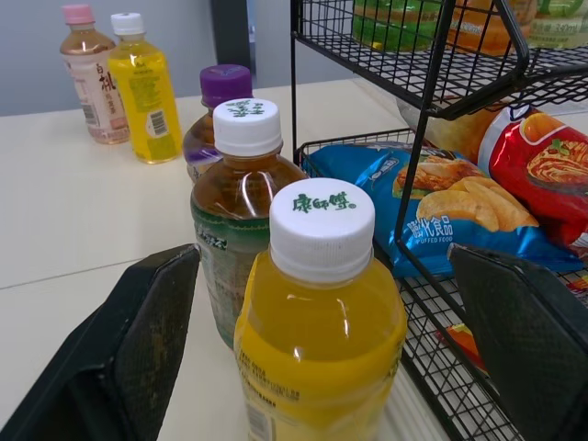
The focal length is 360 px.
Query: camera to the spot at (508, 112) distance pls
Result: About 29.5 cm.
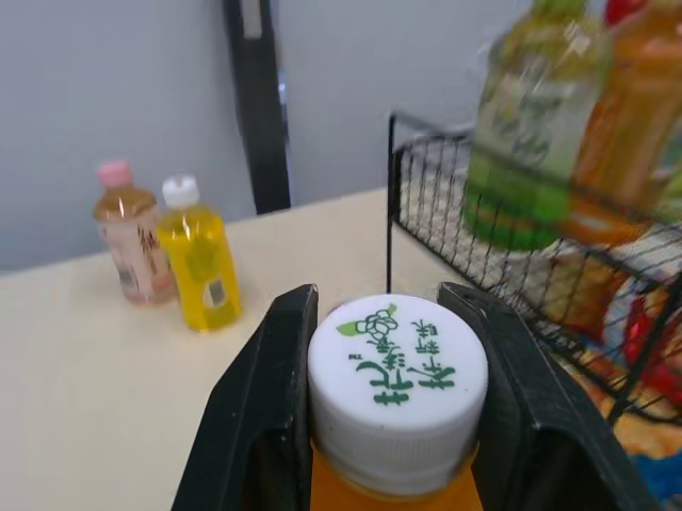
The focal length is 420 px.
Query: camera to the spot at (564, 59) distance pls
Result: About 20.3 cm.
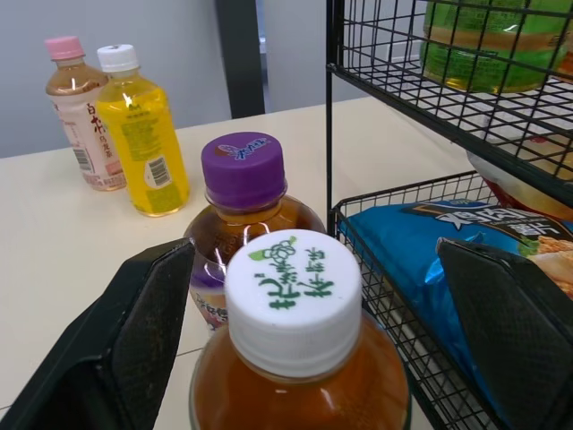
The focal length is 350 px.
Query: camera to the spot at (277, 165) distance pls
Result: About 12.1 cm.
